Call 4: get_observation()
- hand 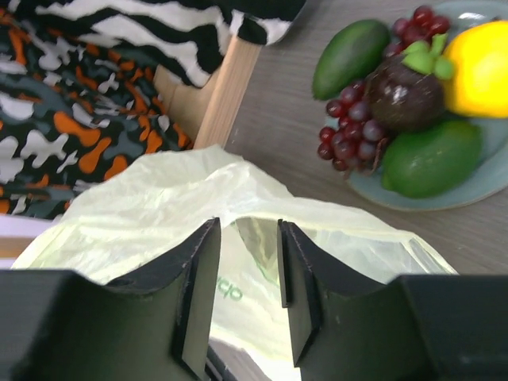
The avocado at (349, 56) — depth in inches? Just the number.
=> 12.7
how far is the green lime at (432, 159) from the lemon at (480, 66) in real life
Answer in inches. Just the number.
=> 3.0
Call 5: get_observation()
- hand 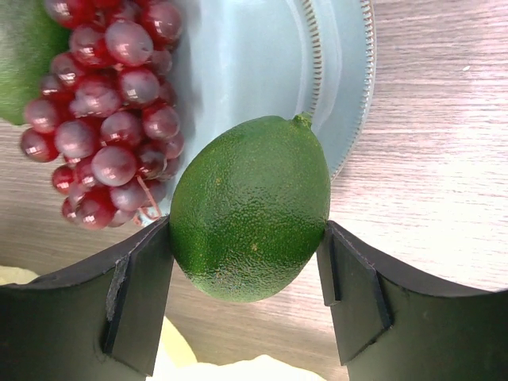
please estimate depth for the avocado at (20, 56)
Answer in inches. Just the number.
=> 6.5
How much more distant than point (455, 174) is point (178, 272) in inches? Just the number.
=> 3.5
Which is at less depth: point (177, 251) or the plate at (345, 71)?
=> point (177, 251)
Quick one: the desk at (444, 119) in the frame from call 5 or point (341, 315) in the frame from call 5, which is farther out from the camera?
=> desk at (444, 119) in the frame from call 5
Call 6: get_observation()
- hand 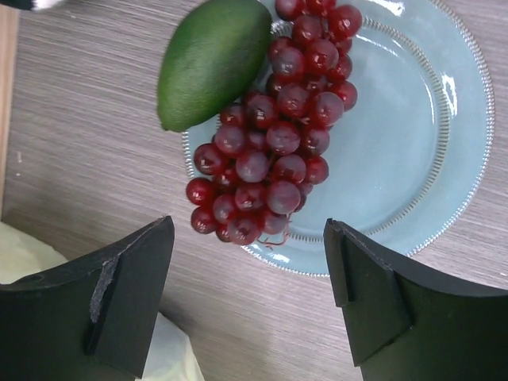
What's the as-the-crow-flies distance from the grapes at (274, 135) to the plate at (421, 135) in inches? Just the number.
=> 4.5
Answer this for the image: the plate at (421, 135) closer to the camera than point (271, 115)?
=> No.
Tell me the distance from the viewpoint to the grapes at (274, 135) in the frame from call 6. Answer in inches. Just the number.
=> 7.4
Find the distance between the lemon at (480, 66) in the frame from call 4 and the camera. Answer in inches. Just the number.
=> 9.1
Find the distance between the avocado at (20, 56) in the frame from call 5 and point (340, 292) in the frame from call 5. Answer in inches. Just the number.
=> 7.7
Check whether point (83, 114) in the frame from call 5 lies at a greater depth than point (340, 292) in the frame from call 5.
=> Yes.
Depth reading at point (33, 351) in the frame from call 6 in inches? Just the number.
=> 2.3
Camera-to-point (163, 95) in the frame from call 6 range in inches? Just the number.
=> 7.7
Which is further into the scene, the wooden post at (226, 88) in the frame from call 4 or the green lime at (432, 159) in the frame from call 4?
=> wooden post
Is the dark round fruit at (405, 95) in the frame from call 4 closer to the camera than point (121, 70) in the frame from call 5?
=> No.
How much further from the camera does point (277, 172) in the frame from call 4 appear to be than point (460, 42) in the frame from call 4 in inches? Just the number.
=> 8.4
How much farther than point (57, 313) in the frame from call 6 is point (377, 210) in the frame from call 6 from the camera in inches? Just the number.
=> 6.8
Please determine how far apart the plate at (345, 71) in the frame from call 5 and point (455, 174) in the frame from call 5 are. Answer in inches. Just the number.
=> 3.3
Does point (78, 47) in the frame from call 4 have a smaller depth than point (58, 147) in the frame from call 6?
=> No.
